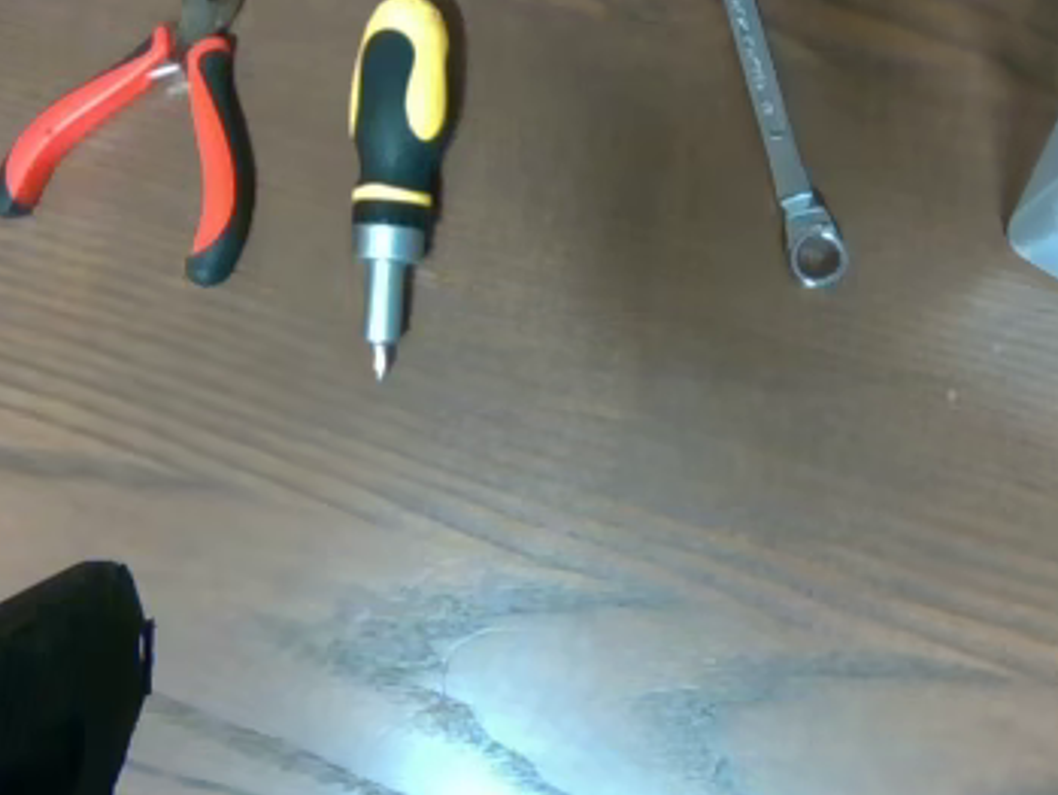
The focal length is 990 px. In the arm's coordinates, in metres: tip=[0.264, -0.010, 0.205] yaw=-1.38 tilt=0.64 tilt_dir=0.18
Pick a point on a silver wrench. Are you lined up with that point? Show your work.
Silver wrench: at (816, 250)
Where the gripper would land if it went straight down: (618, 515)
Offset right in the image ≈ 0.064 m
Offset up in the image ≈ 0.084 m
Image right, in the arm's axes = (cos(yaw), sin(yaw)) = (cos(-1.38), sin(-1.38)) = (0.190, -0.982)
Image up, in the arm's axes = (-sin(yaw), cos(yaw)) = (0.982, 0.190)
Move = offset right × image right + offset up × image up = 0.064 × (0.190, -0.982) + 0.084 × (0.982, 0.190) = (0.095, -0.047) m
Goal = tip + move = (0.264, -0.010) + (0.095, -0.047) = (0.359, -0.057) m
Distance to move = √(0.095² + (-0.047)²) = 0.106 m
Lined up (within 0.02 m)? 0.106 ≥ 0.02, so no
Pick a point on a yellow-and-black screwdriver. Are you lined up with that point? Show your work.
Yellow-and-black screwdriver: at (398, 89)
Where the gripper would land if it went straight down: (618, 515)
Offset right in the image ≈ -0.068 m
Offset up in the image ≈ 0.129 m
Image right, in the arm's axes = (cos(yaw), sin(yaw)) = (cos(-1.38), sin(-1.38)) = (0.190, -0.982)
Image up, in the arm's axes = (-sin(yaw), cos(yaw)) = (0.982, 0.190)
Move = offset right × image right + offset up × image up = -0.068 × (0.190, -0.982) + 0.129 × (0.982, 0.190) = (0.114, 0.091) m
Goal = tip + move = (0.264, -0.010) + (0.114, 0.091) = (0.378, 0.081) m
Distance to move = √(0.114² + 0.091²) = 0.146 m
Lined up (within 0.02 m)? 0.146 ≥ 0.02, so no
